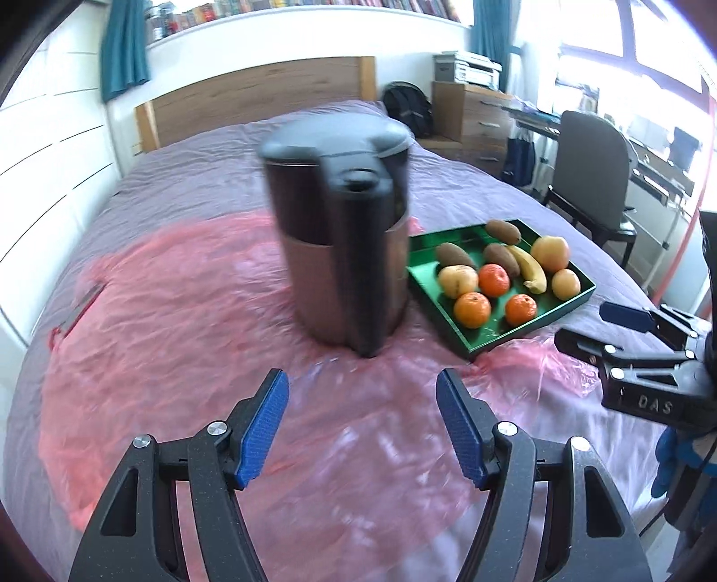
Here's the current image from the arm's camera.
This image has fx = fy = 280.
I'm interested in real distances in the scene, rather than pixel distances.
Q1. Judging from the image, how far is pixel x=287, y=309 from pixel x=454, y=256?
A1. 24.8 cm

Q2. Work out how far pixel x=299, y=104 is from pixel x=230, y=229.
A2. 137.2 cm

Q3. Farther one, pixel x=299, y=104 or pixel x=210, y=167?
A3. pixel x=299, y=104

